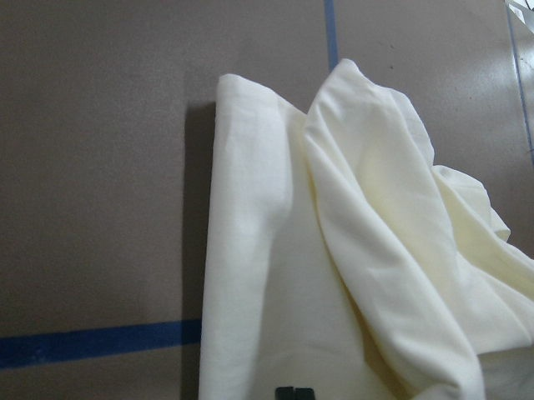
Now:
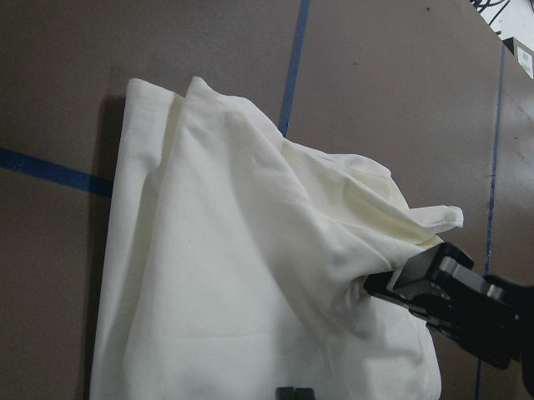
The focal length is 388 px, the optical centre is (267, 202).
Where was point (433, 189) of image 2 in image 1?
[489, 186]
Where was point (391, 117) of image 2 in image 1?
[437, 118]
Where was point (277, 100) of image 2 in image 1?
hidden
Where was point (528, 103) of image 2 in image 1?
out of view
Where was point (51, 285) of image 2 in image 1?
out of view
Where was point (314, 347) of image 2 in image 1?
out of view
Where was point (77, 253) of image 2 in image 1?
out of view
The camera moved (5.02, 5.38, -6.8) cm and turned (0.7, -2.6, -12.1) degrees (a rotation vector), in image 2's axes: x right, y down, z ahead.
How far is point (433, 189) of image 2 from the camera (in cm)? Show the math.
Match in image 1: (489, 186)
Lens distortion: small
Corrected for the turn = (489, 186) rotated by (-0.7, 2.6, 12.1) degrees = (511, 240)
Shift in x = 511 - 433 = 78 px
Pixels from centre = 511 - 267 = 244 px
Depth = (focal length * move right - pixels from centre * move ahead) / shift = (388 * 5.02 - 244 * (-6.8)) / 78 = (1947.76 - (-1659.2)) / 78 = 3606.96 / 78 = 46.2 cm
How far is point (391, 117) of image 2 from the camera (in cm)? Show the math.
Match in image 1: (437, 118)
Lens distortion: small
Corrected for the turn = (437, 118) rotated by (-0.7, 2.6, 12.1) degrees = (472, 161)
Shift in x = 472 - 391 = 81 px
Pixels from centre = 472 - 267 = 205 px
Depth = (focal length * move right - pixels from centre * move ahead) / shift = (388 * 5.02 - 205 * (-6.8)) / 81 = (1947.76 - (-1394)) / 81 = 3341.76 / 81 = 41.3 cm
